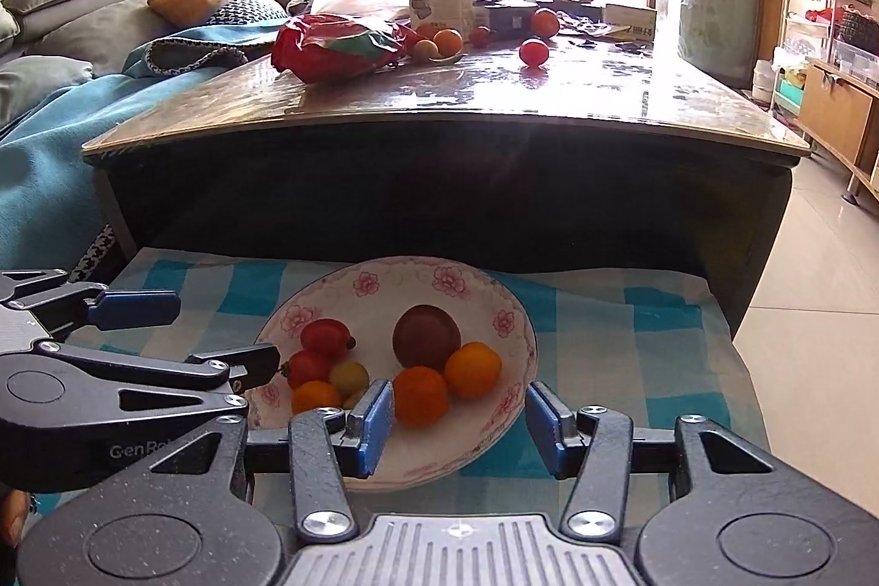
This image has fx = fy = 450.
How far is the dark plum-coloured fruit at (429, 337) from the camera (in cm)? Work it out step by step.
Actual span ≈ 4.1 cm
Endpoints: (393, 333), (461, 342)
Span in the image = √((461 - 393)² + (342 - 333)²) = 69 px
Distance = focal length · actual span / span in the image = 450 · 4.1 / 69 = 26.7 cm
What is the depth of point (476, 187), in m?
0.30
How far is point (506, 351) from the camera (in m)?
0.27
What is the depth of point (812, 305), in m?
0.70
